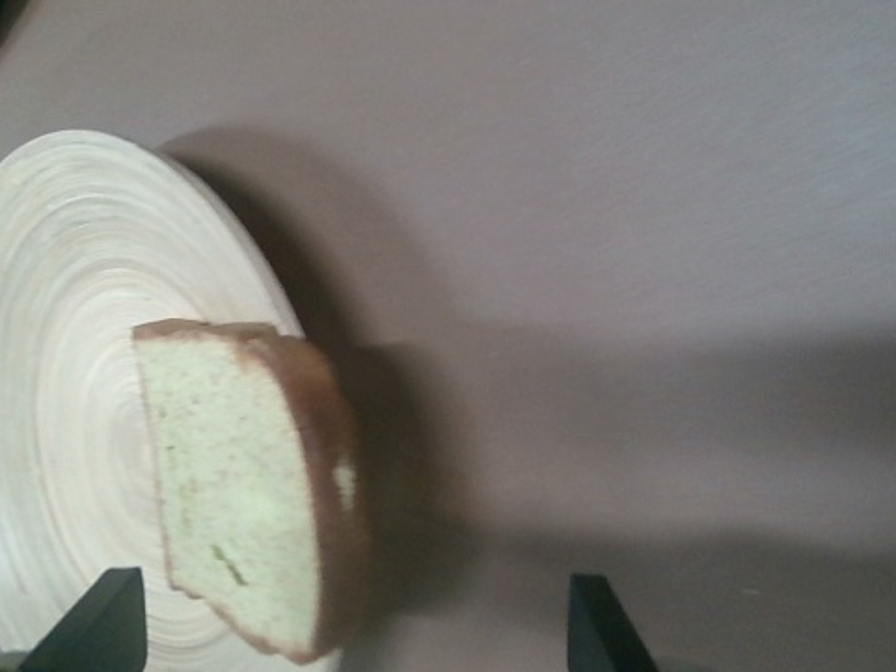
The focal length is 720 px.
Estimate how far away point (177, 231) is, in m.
0.29
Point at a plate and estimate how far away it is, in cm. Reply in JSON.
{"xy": [90, 239], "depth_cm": 33.6}
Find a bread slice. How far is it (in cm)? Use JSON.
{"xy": [250, 419], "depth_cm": 22.4}
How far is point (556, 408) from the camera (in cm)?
23.1
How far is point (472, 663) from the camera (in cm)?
26.0
